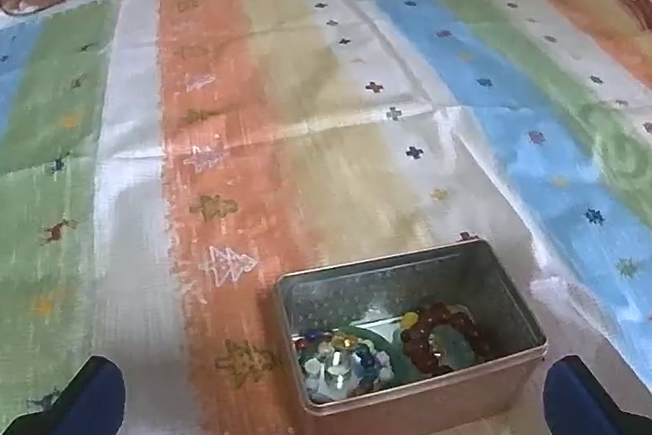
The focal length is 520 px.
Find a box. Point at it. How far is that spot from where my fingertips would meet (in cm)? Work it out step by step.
Where the fingertips would meet: pixel (332, 354), depth ≈ 13.1 cm
Box: pixel (462, 273), depth ≈ 34.6 cm
Ahead = object depth - fingertip depth = 34.6 - 13.1 = 21.5 cm
Right of the fingertips ≈ 8.8 cm
Down from the fingertips ≈ 0.2 cm
Total distance = √(ahead² + right² + down²) = √(21.5² + 8.8² + 0.2²) = 23.2 cm
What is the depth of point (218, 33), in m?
0.64
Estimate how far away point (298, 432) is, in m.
0.30
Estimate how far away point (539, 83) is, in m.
0.61
